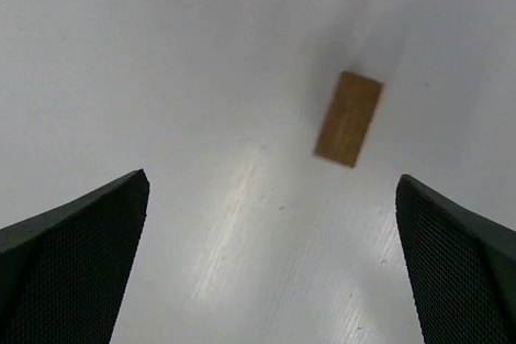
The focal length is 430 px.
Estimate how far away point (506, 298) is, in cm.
7.3
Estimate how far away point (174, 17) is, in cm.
42.6
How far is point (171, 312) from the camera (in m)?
0.44
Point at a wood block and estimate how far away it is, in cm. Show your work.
Pixel: (355, 100)
Edges: (333, 161), (363, 76)
Size in the image = √((363 − 333)² + (161 − 76)²) = 90 px
True size ≈ 6.0 cm
Distance = focal length × true size ÷ size in the image = 430 × 6.0 ÷ 90 = 28.7 cm
